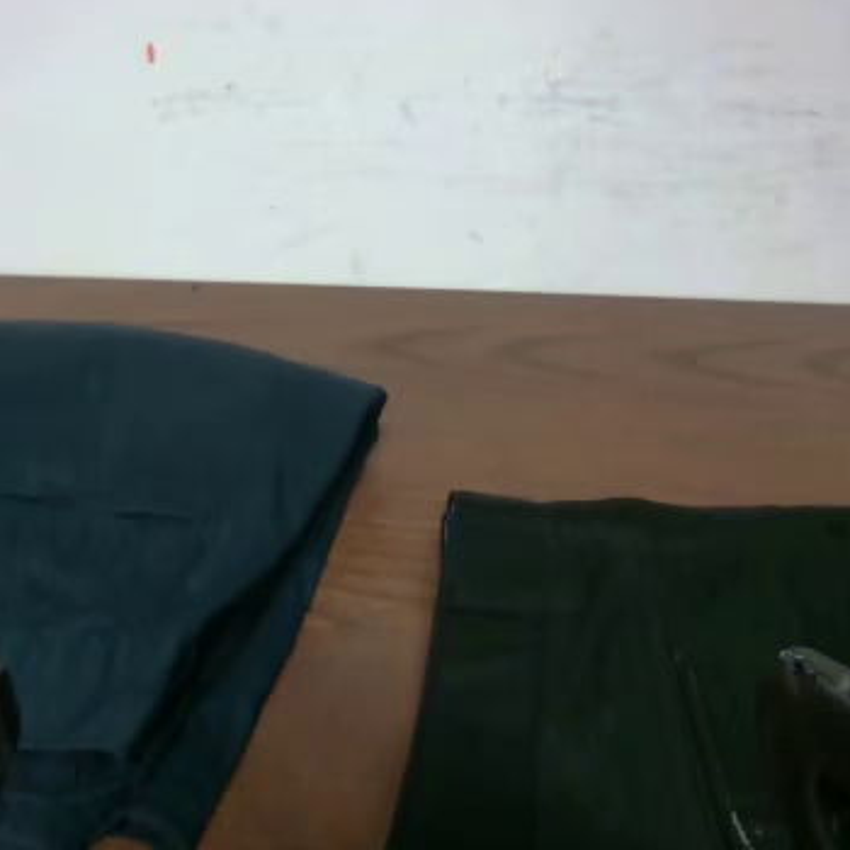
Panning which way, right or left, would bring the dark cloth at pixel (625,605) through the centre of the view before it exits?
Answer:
Right.
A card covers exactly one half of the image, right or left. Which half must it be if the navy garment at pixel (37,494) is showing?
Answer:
Right.
